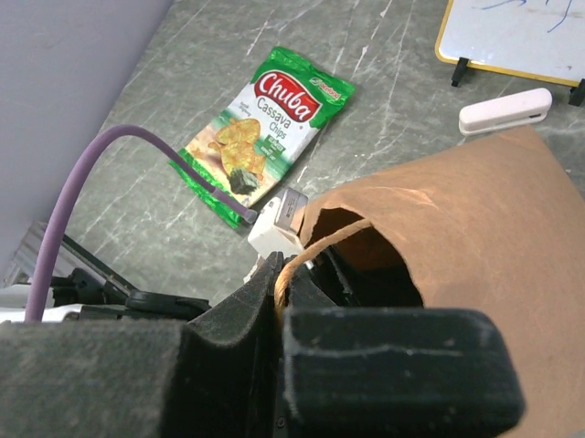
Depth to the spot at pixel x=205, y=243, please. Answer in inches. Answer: 23.9 in.
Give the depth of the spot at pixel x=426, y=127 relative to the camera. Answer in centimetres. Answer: 52.2 cm.
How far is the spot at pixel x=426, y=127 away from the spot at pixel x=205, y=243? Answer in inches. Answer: 15.6 in.
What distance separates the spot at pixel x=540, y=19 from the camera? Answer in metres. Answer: 0.442 m.
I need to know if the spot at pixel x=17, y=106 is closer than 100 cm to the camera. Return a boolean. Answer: True
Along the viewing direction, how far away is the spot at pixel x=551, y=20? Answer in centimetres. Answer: 43.7 cm.
